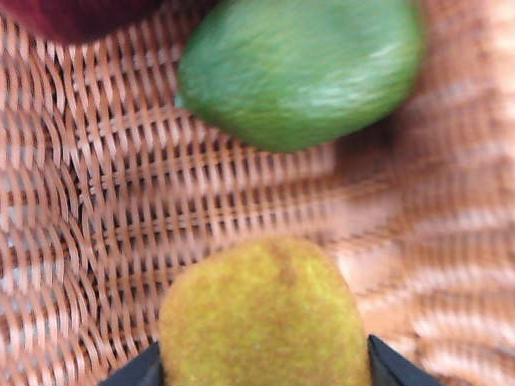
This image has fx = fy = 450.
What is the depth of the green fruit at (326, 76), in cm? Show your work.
Actual size: about 7.8 cm
Edges: (178, 76), (415, 76)
Size in the image = 415 - 178 = 237 px
Depth = focal length * actual size / size in the image = 450 * 7.8 / 237 = 14.8 cm
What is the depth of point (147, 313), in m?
0.190
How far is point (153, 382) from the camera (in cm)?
10.4
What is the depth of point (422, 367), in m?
0.187
